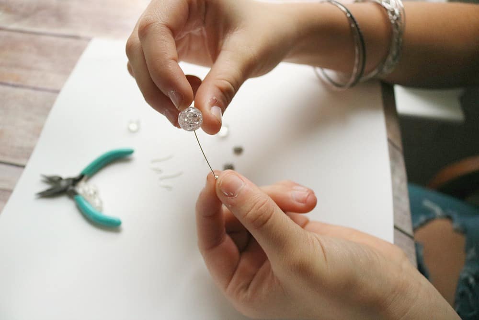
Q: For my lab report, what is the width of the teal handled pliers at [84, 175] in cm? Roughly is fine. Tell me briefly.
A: Side to side, the width of the teal handled pliers at [84, 175] is about 6 cm.
